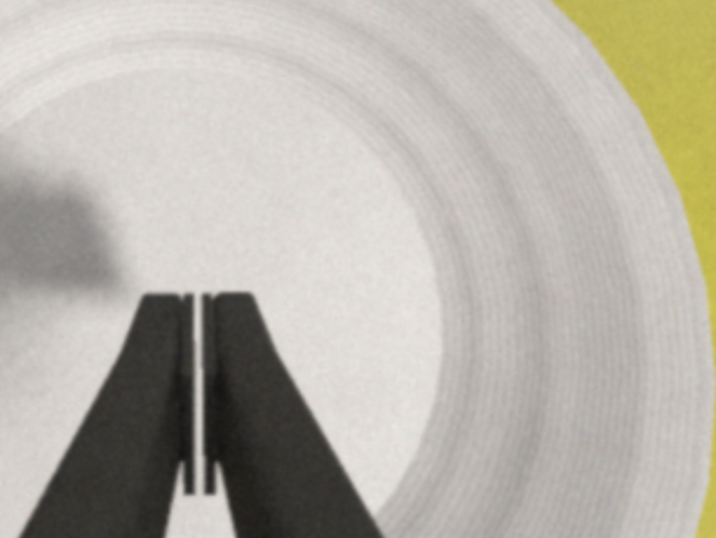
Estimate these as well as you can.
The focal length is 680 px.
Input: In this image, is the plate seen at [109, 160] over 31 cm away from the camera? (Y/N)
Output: N
